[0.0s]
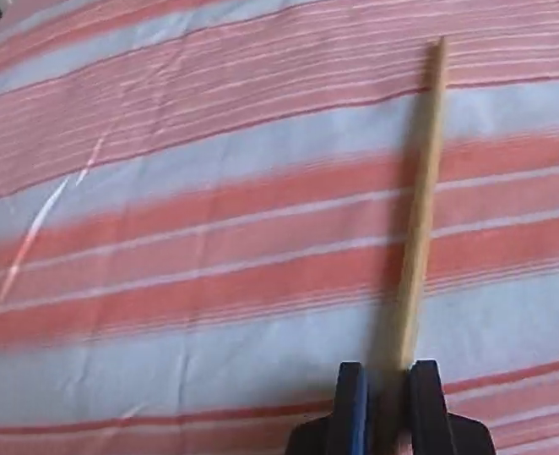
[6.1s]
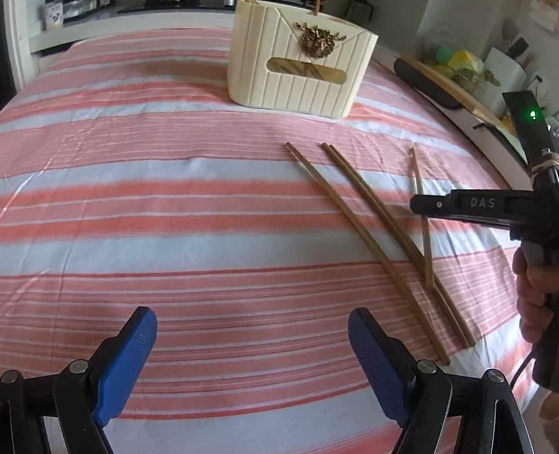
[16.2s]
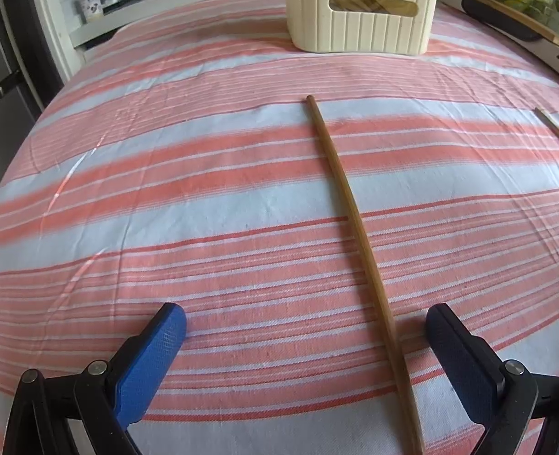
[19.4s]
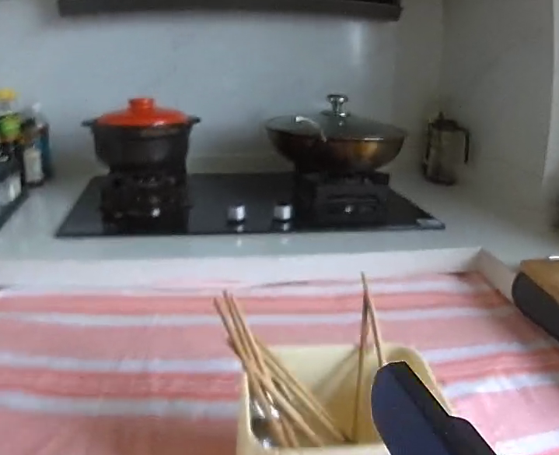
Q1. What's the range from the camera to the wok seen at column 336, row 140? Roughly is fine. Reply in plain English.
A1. Around 91 cm.

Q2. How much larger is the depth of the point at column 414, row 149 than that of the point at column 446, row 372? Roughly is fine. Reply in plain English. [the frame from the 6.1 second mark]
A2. Estimated 19 cm.

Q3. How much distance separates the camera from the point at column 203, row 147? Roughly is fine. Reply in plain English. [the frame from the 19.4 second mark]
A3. 126 cm.

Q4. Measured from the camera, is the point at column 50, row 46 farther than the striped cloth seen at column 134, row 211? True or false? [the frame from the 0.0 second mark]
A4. True.

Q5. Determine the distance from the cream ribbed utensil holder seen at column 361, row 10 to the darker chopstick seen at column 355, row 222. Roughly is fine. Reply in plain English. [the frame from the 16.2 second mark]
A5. Around 23 cm, point to point.

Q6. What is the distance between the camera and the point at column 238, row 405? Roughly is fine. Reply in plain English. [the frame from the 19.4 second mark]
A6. It's roughly 50 cm from the lens.

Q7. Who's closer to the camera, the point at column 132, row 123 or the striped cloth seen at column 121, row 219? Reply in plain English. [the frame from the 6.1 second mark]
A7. That's the striped cloth seen at column 121, row 219.

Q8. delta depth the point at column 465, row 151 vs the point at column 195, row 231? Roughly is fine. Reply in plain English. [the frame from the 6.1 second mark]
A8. Just about 25 cm.

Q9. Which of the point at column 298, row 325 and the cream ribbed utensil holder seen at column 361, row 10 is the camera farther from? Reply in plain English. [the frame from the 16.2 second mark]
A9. The cream ribbed utensil holder seen at column 361, row 10, it's more distant.

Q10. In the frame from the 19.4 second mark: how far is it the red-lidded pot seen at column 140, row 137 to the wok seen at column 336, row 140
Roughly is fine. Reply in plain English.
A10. Around 38 cm.

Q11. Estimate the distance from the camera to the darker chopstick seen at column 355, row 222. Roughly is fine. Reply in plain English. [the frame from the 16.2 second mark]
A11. Estimated at 13 cm.

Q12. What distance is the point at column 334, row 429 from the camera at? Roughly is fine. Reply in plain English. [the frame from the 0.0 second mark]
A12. 9 cm.

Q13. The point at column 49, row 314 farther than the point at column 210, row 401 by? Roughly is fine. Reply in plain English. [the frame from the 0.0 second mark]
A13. Something like 3 cm.

